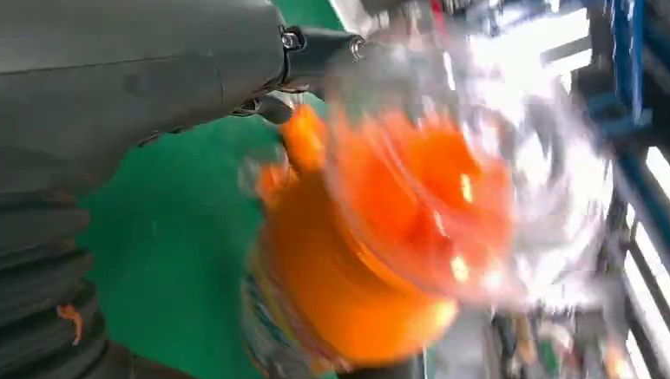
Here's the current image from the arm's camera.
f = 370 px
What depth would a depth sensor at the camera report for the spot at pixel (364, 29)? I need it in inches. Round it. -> The scene depth at the spot at pixel (364, 29) is 41 inches.
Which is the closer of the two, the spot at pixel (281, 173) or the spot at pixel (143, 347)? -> Looking at the spot at pixel (281, 173) and the spot at pixel (143, 347), the camera sits closer to the spot at pixel (143, 347).
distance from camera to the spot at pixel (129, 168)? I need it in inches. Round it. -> The estimated depth of the spot at pixel (129, 168) from the camera is 11 inches.
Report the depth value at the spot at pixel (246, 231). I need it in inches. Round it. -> The camera's distance to the spot at pixel (246, 231) comes out to 15 inches.
